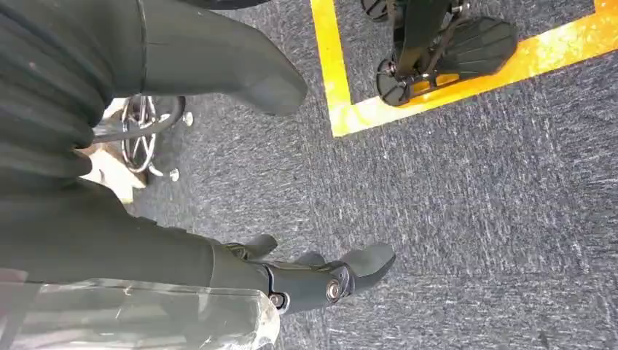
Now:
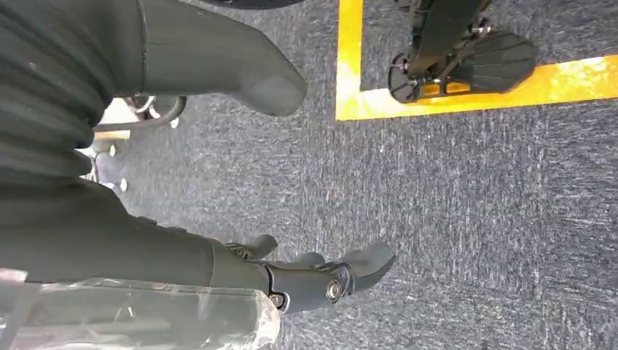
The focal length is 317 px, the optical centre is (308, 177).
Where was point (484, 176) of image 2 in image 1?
[495, 158]
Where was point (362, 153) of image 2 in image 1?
[367, 164]
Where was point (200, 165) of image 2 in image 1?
[206, 211]
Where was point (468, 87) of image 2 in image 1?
[457, 76]
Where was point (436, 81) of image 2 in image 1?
[425, 76]
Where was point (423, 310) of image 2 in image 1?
[467, 312]
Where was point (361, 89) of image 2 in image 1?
[353, 102]
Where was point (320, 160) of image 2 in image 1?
[326, 180]
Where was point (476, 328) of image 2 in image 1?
[528, 320]
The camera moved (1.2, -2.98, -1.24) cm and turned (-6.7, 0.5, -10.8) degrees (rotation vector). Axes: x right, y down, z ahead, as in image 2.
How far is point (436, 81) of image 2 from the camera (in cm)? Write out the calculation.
Match in image 1: (425, 76)
Lens distortion: small
Corrected for the turn = (425, 76) rotated by (6.7, -0.5, 10.8) degrees = (448, 59)
Shift in y = 59 − 81 = -22 px
Pixels from centre = 59 − 177 = -118 px
Depth = (focal length × move down − pixels from centre × move ahead) ÷ shift = (317 × (-2.98) − (-118) × (-1.24)) ÷ (-22) = (-944.66 − 146.32) ÷ (-22) = -1090.98 ÷ (-22) = 49.6 cm
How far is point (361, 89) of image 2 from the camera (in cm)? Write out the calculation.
Match in image 1: (353, 102)
Lens distortion: small
Corrected for the turn = (353, 102) rotated by (6.7, -0.5, 10.8) degrees = (369, 72)
Shift in y = 72 − 89 = -17 px
Pixels from centre = 72 − 177 = -105 px
Depth = (focal length × move down − pixels from centre × move ahead) ÷ shift = (317 × (-2.98) − (-105) × (-1.24)) ÷ (-17) = (-944.66 − 130.2) ÷ (-17) = -1074.86 ÷ (-17) = 63.2 cm
